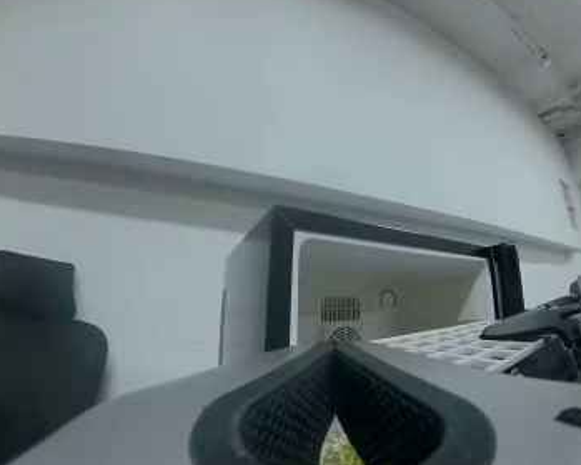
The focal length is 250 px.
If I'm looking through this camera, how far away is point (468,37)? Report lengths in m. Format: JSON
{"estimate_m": 1.381}
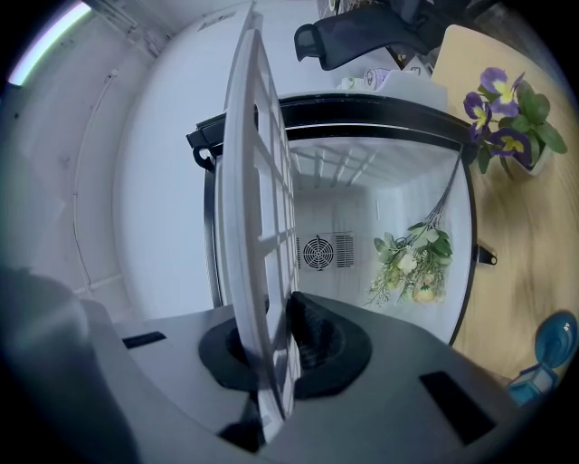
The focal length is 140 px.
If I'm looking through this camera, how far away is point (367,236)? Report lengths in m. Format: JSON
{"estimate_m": 0.354}
